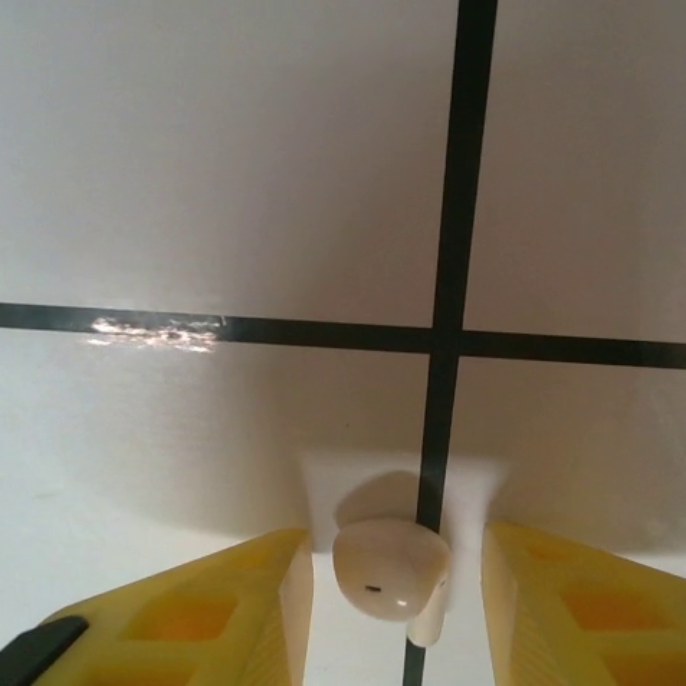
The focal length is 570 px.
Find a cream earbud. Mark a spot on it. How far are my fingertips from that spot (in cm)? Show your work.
Where the fingertips would meet: at (394, 556), depth ≈ 9.3 cm
Cream earbud: at (390, 563), depth ≈ 8.5 cm
Ahead = object depth − fingertip depth = 8.5 − 9.3 = -0.8 cm
Right of the fingertips ≈ -0.1 cm
Down from the fingertips ≈ -0.2 cm
Distance = √(ahead² + right² + down²) = √((-0.8)² + (-0.1)² + (-0.2)²) = 0.8 cm
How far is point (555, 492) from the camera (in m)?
0.087
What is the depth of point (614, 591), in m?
0.070
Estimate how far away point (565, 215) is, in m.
0.066
